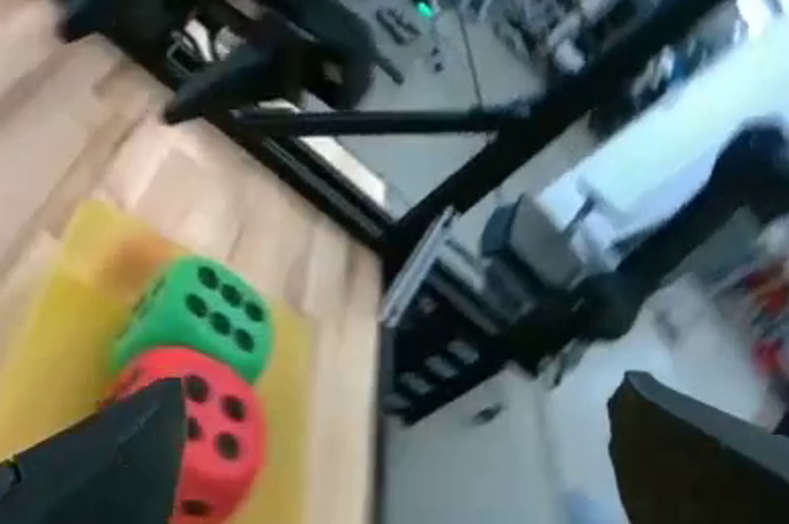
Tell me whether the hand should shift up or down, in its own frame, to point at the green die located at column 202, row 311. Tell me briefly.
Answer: It's down in the gripper's frame.
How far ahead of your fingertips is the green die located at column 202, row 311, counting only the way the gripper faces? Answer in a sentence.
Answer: In the gripper's forward direction, the gap from the tips to the green die located at column 202, row 311 measures 28.1 cm.
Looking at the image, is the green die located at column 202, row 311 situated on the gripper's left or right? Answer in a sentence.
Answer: The green die located at column 202, row 311 is positioned to the gripper's left.
